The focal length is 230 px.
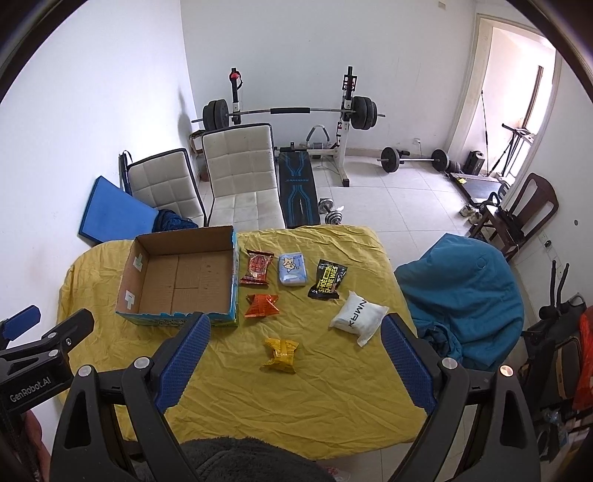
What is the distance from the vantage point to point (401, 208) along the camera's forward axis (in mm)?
1820

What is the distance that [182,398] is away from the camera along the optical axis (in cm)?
41.2

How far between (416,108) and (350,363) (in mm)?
2490

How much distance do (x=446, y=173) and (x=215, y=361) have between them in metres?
2.918

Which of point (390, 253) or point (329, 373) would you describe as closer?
point (329, 373)

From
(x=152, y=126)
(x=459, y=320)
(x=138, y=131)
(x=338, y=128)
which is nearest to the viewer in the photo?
(x=459, y=320)

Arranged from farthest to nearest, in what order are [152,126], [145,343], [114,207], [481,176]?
[481,176] > [152,126] > [114,207] > [145,343]

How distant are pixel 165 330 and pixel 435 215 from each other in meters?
2.152

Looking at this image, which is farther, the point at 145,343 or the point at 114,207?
the point at 114,207

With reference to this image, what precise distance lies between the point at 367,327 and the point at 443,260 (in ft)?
1.125

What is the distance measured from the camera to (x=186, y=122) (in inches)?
63.69

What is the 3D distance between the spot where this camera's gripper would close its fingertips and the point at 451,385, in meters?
0.091

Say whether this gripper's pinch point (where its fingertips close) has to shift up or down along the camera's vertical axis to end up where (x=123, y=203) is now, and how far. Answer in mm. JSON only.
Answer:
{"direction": "up", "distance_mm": 261}

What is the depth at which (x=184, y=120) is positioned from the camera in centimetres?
158.1

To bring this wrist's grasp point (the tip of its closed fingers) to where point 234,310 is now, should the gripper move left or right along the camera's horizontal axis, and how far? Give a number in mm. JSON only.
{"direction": "left", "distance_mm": 134}

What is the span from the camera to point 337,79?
5.214 feet

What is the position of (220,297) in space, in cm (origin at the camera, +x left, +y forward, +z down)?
(19.3, 57.4, 11.9)

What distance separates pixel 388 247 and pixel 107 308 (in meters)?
1.656

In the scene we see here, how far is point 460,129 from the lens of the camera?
1844mm

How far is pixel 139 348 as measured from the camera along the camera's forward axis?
47.1 centimetres

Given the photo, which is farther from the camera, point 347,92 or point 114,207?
point 347,92

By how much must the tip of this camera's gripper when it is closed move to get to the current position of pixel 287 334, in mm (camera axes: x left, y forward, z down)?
(18, 391, 161)

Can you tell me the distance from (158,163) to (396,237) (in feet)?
5.370

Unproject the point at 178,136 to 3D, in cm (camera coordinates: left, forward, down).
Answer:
(93.8, 152.1, -94.0)

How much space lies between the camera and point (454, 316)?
1.903 feet

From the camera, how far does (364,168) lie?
218.5cm

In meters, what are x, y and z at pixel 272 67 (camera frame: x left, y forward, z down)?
(0.180, 1.480, -1.574)
